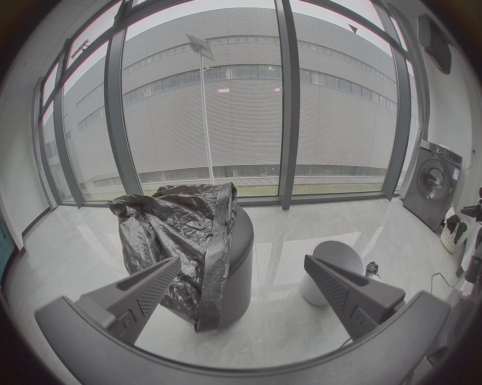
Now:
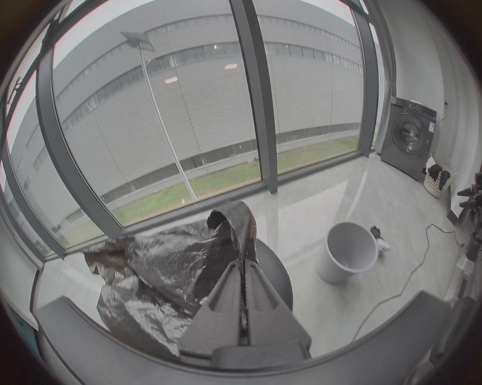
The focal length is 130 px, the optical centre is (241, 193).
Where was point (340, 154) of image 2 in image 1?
[361, 191]
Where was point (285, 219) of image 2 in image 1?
[287, 233]
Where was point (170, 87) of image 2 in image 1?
[221, 97]
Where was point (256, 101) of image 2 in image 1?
[285, 123]
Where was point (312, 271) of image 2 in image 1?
[295, 286]
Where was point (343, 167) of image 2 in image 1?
[361, 204]
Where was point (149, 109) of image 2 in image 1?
[198, 111]
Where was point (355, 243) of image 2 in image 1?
[345, 268]
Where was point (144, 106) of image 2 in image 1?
[195, 107]
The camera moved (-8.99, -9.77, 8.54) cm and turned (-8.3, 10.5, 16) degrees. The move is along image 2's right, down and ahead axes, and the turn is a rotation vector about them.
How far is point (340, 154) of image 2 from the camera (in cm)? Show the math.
Match in image 1: (361, 191)
Lens distortion: too large to triangulate
Depth by eye ≈ 129.2 cm
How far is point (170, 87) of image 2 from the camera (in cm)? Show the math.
Match in image 1: (221, 97)
Lens distortion: too large to triangulate
Depth by eye ≈ 56.4 cm
